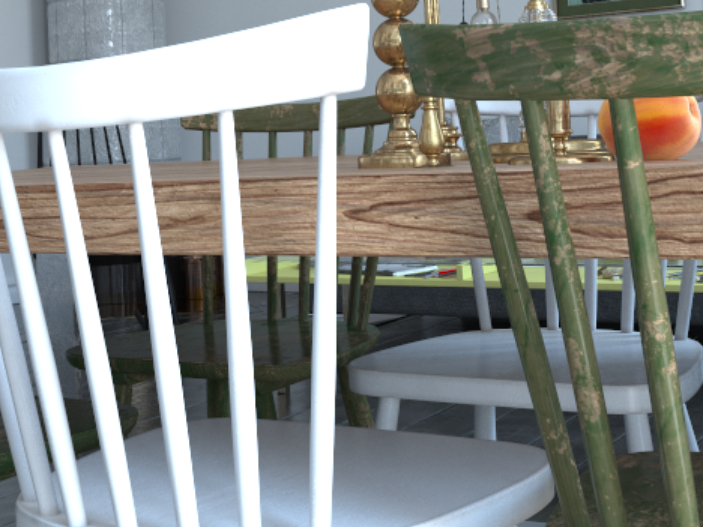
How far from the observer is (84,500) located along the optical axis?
46.5 inches

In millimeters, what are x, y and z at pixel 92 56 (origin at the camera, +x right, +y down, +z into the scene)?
(-1265, -1005, 6340)

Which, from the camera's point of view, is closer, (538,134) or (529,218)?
(538,134)

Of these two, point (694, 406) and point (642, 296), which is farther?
point (694, 406)

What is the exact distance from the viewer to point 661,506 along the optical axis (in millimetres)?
1121

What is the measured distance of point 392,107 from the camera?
1433mm

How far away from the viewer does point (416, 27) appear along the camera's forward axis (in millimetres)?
915

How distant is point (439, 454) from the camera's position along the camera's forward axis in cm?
132

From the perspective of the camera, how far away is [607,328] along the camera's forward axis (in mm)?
5120

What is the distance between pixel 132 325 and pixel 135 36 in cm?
158

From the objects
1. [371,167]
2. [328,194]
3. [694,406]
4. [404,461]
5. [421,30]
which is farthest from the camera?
[694,406]

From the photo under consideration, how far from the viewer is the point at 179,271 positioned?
6.58 m

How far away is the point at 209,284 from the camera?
2284 mm

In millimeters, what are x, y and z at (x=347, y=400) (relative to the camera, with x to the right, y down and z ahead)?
(-9, 211, 2146)

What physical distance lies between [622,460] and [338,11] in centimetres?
55

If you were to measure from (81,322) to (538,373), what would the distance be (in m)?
0.34

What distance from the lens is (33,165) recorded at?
6667 millimetres

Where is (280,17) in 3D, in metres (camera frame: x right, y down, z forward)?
(-0.35, -1.22, 6.51)

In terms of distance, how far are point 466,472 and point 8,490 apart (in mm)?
1974

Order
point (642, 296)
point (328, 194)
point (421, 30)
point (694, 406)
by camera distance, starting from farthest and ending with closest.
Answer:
1. point (694, 406)
2. point (328, 194)
3. point (421, 30)
4. point (642, 296)

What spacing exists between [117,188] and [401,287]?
3936mm

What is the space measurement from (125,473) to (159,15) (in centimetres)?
572
